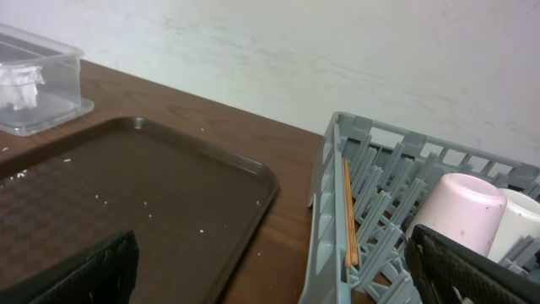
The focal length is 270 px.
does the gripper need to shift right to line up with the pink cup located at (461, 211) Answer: yes
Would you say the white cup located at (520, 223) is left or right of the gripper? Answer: right
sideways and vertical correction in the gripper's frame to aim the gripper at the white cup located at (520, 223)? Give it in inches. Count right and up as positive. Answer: (10.7, -4.8)
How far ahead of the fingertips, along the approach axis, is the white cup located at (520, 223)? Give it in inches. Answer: 6.5
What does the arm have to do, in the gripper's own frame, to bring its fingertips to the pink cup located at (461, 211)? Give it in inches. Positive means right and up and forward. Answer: (7.2, -3.5, 5.5)
